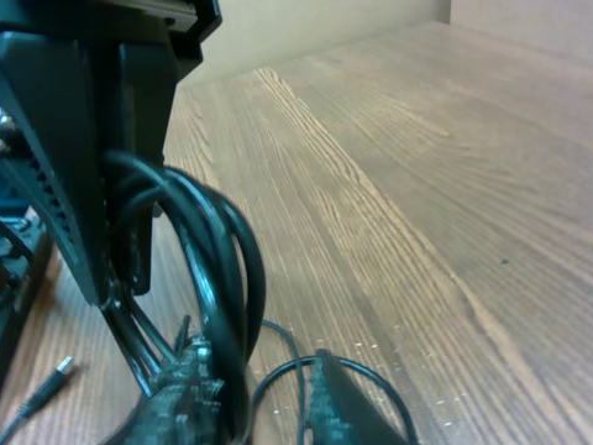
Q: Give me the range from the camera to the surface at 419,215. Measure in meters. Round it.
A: Close to 0.39m.
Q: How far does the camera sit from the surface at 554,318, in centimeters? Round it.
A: I'd say 28cm.
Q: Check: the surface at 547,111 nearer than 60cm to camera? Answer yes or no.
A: Yes.
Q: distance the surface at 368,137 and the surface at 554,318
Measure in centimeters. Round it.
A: roughly 31cm
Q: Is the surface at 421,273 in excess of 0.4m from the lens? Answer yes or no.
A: No.
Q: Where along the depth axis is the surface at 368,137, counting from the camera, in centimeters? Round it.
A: Its depth is about 52cm.
